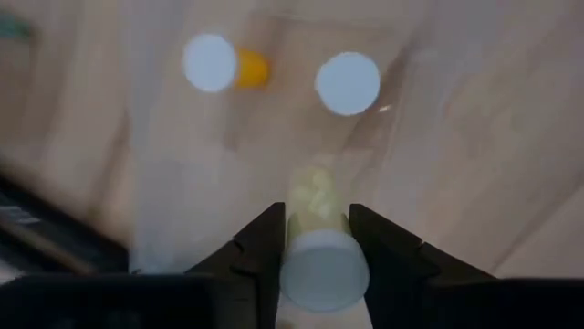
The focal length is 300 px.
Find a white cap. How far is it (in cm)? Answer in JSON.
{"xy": [348, 82], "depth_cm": 12.8}
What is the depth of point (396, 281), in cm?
6.8
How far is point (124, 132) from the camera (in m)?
0.231
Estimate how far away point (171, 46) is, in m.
0.205
